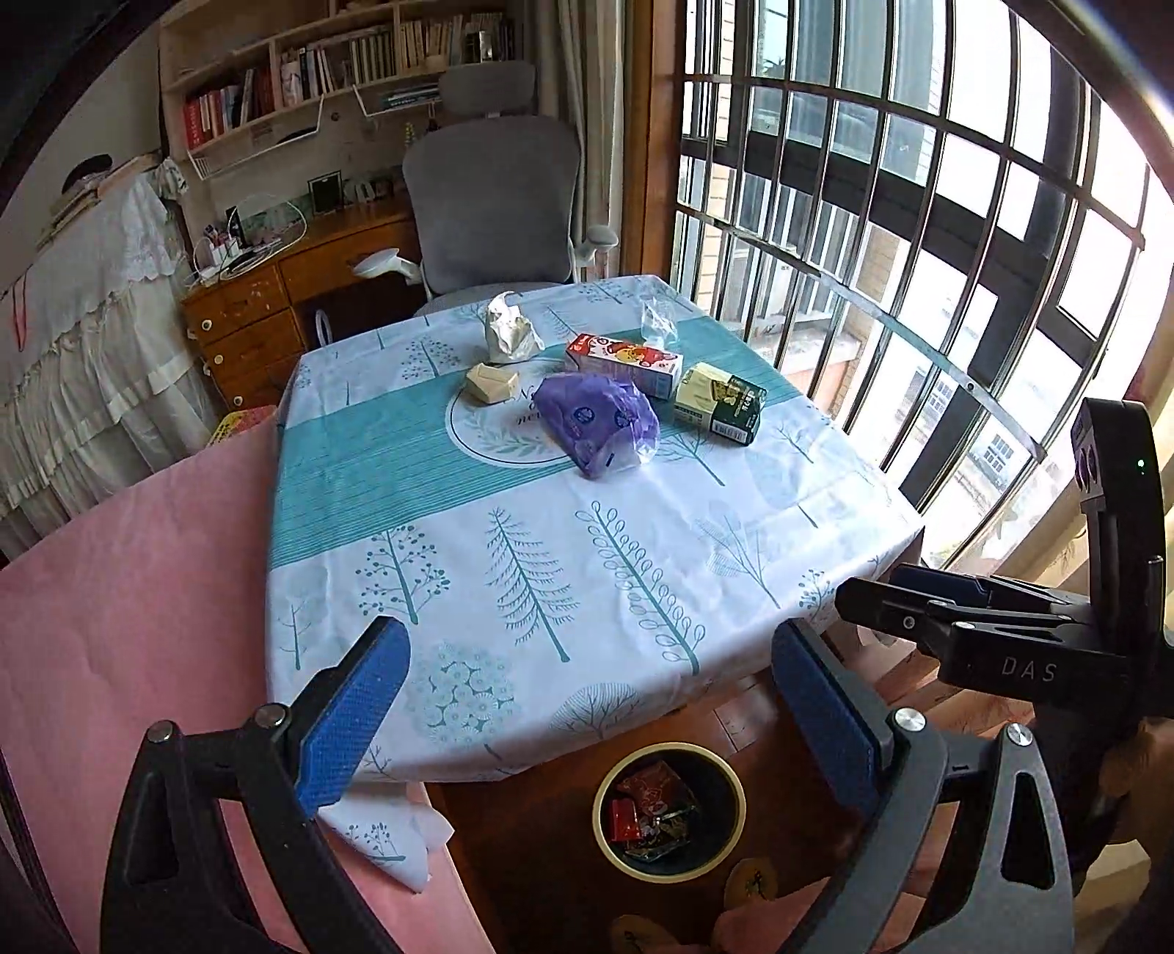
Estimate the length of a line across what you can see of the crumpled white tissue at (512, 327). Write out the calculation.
Physical size ≈ 6.0 cm
Endpoints: (485, 331), (532, 325)
Size in pixels = sqrt((532 - 485)^2 + (331 - 325)^2) = 47 px
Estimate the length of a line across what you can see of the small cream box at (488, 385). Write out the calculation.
Physical size ≈ 6.9 cm
Endpoints: (465, 380), (520, 392)
Size in pixels = sqrt((520 - 465)^2 + (392 - 380)^2) = 56 px
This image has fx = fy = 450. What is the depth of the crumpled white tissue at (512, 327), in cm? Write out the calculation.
Distance from the camera = focal length * physical size / size in pixels = 450 * 6.0 / 47 = 57.4 cm
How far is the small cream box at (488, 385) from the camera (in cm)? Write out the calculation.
Distance from the camera = focal length * physical size / size in pixels = 450 * 6.9 / 56 = 55.4 cm
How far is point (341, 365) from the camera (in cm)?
59.6
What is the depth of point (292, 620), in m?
0.333
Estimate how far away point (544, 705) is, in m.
0.301
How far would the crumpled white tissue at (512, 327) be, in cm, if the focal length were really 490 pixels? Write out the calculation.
Distance from the camera = focal length * physical size / size in pixels = 490 * 6.0 / 47 = 62.6 cm
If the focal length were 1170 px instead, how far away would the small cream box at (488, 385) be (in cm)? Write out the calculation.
Distance from the camera = focal length * physical size / size in pixels = 1170 * 6.9 / 56 = 144.2 cm
